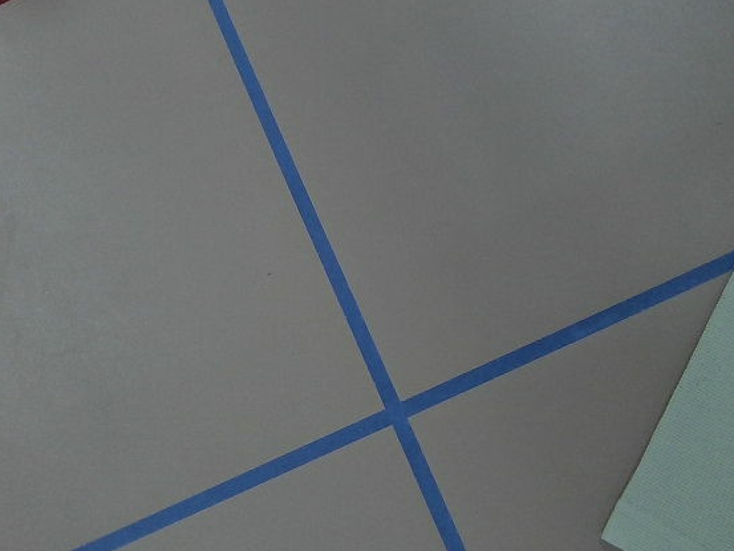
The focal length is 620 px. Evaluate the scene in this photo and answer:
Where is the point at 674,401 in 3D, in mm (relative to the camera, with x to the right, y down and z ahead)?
(176, 72, 352)

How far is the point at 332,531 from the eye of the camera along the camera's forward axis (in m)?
0.360

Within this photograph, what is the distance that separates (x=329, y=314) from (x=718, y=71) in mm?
290

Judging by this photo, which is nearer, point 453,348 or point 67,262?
point 453,348

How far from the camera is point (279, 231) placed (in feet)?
1.321

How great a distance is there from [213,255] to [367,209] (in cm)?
10.5

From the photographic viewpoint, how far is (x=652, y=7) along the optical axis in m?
0.406

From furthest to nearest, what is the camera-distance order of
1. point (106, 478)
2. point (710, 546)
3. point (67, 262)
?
point (67, 262)
point (106, 478)
point (710, 546)

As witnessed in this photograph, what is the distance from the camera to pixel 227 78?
43.1 cm

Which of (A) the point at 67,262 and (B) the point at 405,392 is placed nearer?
(B) the point at 405,392

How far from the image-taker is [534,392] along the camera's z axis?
1.192ft

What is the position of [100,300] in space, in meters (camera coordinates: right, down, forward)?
(-0.176, 0.017, 0.407)

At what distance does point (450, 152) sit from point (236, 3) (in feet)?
0.630

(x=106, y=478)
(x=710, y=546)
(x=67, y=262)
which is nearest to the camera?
(x=710, y=546)

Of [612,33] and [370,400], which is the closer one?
[370,400]

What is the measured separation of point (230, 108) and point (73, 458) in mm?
251

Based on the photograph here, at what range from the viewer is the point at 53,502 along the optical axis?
0.382m

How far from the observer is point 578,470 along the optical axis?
351 mm

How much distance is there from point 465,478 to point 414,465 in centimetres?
3.0

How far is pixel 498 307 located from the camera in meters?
0.376

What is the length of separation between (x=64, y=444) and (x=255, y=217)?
0.188 metres

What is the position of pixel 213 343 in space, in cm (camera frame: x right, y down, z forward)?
(-9.8, 4.3, 39.2)

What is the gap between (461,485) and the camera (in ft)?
1.172
